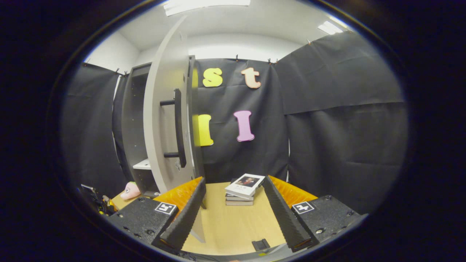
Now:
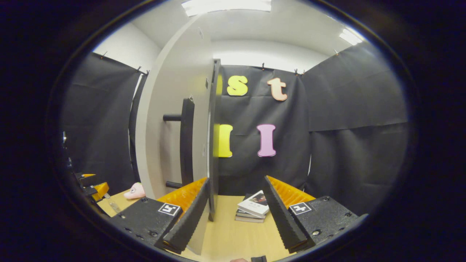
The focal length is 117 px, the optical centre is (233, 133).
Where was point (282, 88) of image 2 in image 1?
[256, 76]
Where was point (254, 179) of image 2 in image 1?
[237, 163]
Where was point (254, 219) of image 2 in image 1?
[244, 202]
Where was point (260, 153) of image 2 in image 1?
[239, 138]
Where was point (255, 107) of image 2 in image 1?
[230, 96]
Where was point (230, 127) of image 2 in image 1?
[209, 116]
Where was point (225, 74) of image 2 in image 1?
[200, 67]
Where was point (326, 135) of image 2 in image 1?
[300, 117]
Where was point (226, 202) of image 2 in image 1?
[215, 189]
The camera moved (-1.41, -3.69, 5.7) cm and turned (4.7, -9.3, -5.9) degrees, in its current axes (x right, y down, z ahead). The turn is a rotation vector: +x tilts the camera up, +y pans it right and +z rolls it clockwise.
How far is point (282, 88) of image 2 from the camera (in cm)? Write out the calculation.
In image 1: (256, 76)
Lens distortion: too large to triangulate
Depth: about 98.7 cm
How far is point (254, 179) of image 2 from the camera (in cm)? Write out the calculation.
In image 1: (237, 163)
Lens distortion: too large to triangulate
Depth: about 94.4 cm
